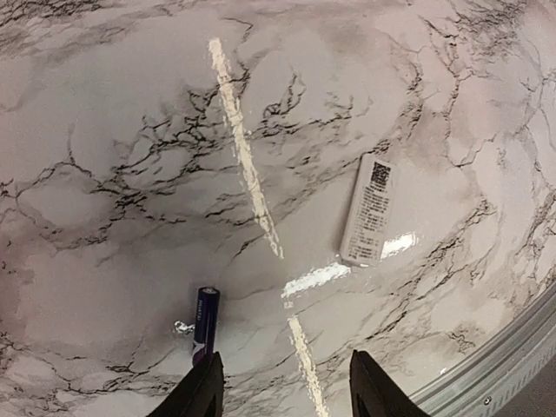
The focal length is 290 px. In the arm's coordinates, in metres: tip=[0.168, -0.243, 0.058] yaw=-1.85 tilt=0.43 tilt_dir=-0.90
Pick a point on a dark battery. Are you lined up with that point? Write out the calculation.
Dark battery: at (207, 295)
Going straight down, the gripper lands at: (260, 313)
Error right in the picture ≈ -0.026 m
Error up in the picture ≈ 0.014 m
Picture right, in the arm's axes = (cos(yaw), sin(yaw)) = (cos(-1.85), sin(-1.85)) = (-0.276, -0.961)
Picture up, in the arm's axes = (-sin(yaw), cos(yaw)) = (0.961, -0.276)
Move = error right × picture right + error up × picture up = -0.026 × (-0.276, -0.961) + 0.014 × (0.961, -0.276) = (0.021, 0.021) m
Goal = tip + move = (0.168, -0.243) + (0.021, 0.021) = (0.189, -0.222) m
Length of the move = √(0.021² + 0.021²) = 0.030 m
Lined up (within 0.02 m)? 0.030 ≥ 0.02, so no
